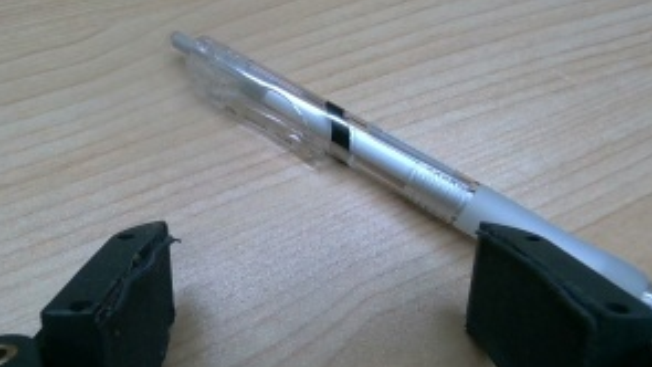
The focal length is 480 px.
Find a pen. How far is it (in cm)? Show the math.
Location: (288, 111)
Opposite edges: (429, 211), (452, 168)
Size in the image = sqrt((452 - 429)**2 + (211 - 168)**2) = 49 px
True size ~ 1.2 cm
Distance = focal length * true size / size in the image = 480 * 1.2 / 49 = 11.8 cm
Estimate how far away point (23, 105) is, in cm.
13.9
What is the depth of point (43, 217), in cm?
12.0
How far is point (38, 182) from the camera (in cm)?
12.5
